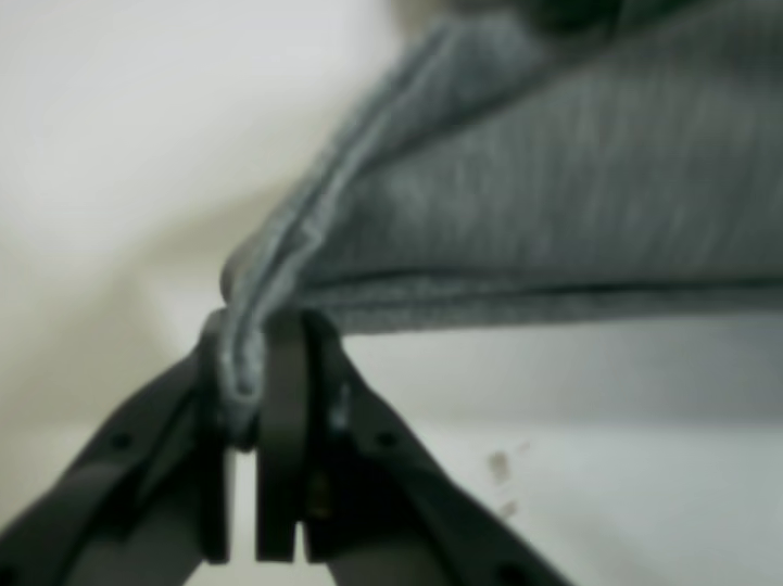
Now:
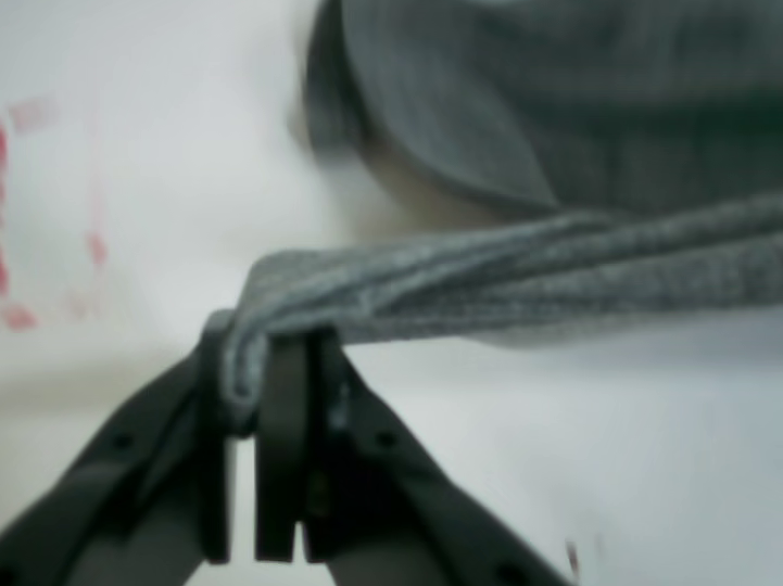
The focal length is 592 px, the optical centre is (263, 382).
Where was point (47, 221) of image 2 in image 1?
out of view
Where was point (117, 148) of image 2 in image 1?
out of view
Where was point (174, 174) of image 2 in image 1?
[25, 88]
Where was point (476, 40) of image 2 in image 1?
out of view
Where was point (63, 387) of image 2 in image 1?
out of view
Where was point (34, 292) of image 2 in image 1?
out of view
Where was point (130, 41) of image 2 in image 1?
out of view
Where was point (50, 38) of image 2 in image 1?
out of view
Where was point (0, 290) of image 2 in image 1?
out of view
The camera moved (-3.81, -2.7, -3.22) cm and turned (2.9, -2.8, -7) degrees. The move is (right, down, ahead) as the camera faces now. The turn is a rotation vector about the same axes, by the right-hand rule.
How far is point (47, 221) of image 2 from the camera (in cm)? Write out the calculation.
Same point in image 1: out of view, so can't triangulate
Estimated depth ≈ 39.2 cm
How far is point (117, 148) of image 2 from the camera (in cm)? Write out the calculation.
Same point in image 1: out of view, so can't triangulate
Estimated depth ≈ 37.9 cm
